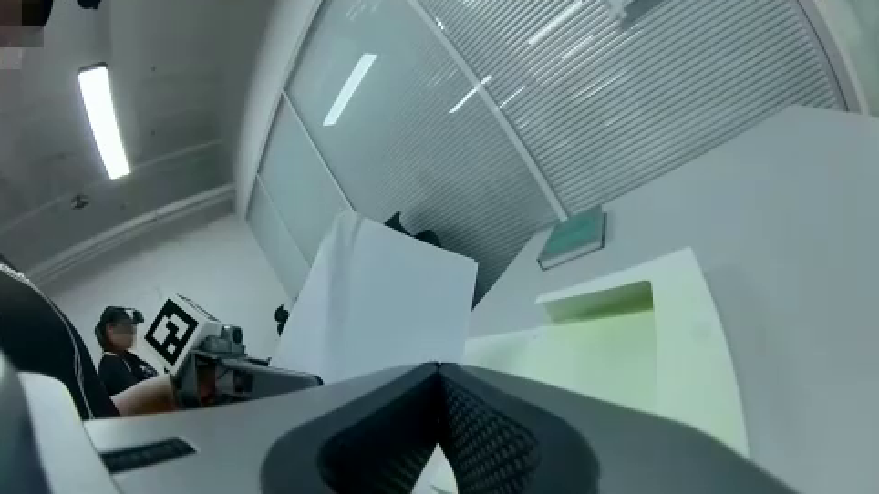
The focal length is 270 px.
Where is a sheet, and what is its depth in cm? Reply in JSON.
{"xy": [378, 301], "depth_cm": 30.1}
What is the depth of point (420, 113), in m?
1.213
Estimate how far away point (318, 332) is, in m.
0.279
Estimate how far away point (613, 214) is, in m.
0.742
